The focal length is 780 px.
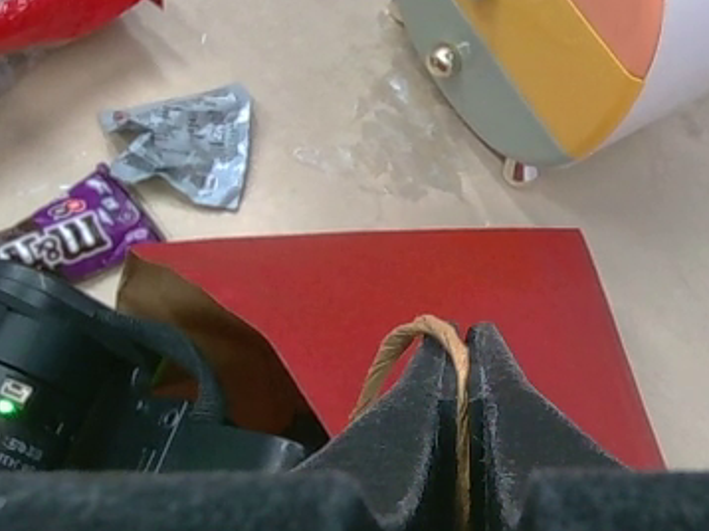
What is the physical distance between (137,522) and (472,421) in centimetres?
6.6

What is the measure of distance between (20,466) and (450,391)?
0.14m

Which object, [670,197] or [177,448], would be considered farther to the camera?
[670,197]

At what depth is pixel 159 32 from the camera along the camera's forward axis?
0.55 metres

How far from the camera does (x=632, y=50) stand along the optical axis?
0.36 meters

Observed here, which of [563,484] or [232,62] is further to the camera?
[232,62]

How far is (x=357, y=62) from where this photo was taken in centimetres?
56.4

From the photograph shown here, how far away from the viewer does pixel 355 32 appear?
0.57 meters

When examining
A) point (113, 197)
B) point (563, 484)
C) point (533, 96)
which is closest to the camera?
point (563, 484)

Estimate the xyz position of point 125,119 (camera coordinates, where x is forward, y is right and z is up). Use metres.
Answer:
(0.490, -0.136, 0.088)

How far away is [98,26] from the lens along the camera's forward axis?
21.39 inches

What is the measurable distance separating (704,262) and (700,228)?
0.03m

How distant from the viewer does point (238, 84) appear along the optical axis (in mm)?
538

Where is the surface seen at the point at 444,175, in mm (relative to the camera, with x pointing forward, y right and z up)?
(539, 63, 63)

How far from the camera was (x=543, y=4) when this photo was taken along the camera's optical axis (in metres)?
0.40

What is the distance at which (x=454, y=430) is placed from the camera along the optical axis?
0.09 m

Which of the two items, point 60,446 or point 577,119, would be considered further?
point 577,119

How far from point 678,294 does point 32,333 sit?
0.45 meters

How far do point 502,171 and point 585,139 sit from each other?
0.13 meters

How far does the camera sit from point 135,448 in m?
0.23

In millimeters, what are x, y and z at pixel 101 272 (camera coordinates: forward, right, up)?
(473, -144, -4)

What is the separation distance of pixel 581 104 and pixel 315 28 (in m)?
0.23

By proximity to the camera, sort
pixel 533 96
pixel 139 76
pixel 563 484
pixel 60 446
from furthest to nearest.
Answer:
pixel 139 76 > pixel 533 96 > pixel 60 446 > pixel 563 484
